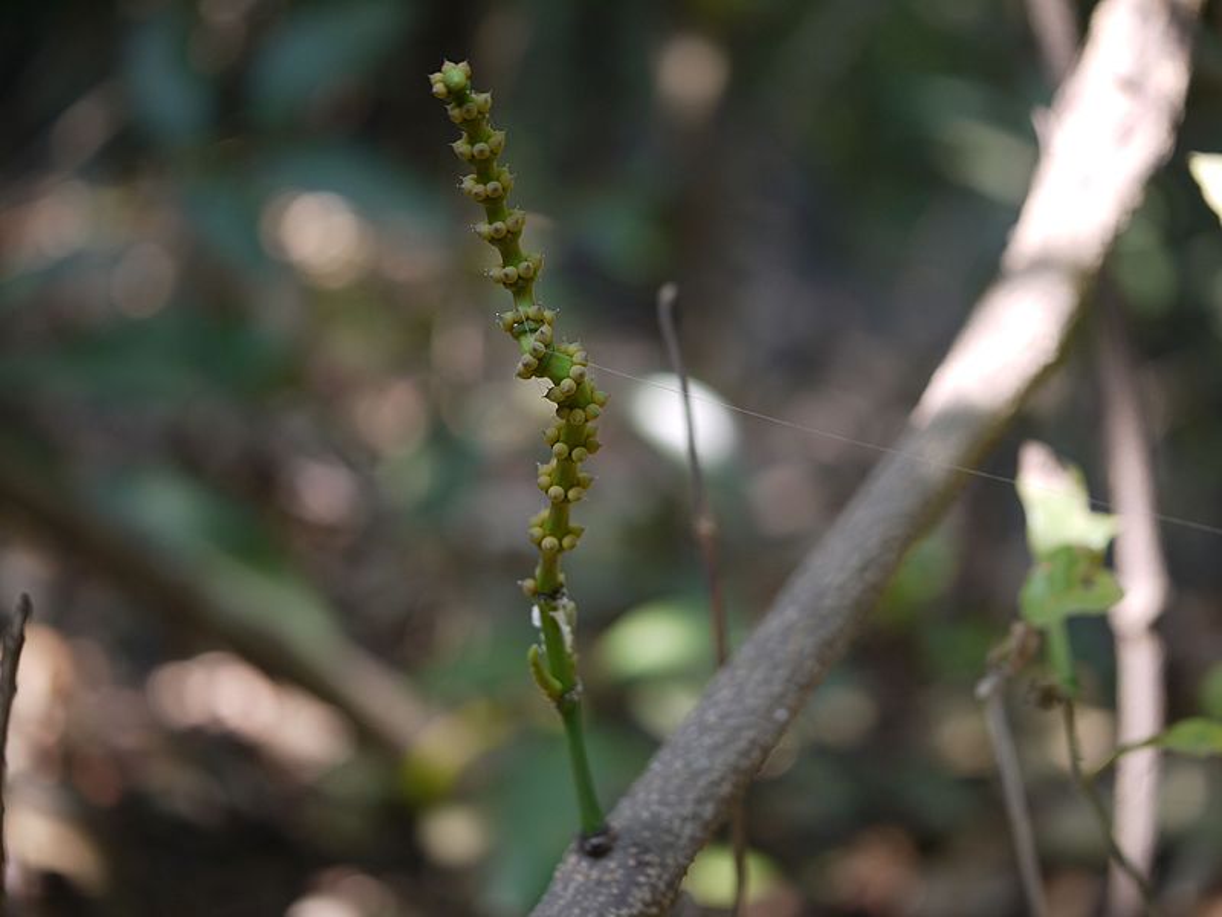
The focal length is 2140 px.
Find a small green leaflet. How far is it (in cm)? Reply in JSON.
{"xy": [1062, 541], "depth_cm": 33.7}
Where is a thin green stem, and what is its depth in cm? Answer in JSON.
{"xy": [582, 771], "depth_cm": 29.4}
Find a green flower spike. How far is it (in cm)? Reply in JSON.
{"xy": [558, 434], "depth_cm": 27.7}
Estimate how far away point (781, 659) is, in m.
0.308
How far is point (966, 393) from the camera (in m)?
0.335
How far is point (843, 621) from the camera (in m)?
0.312
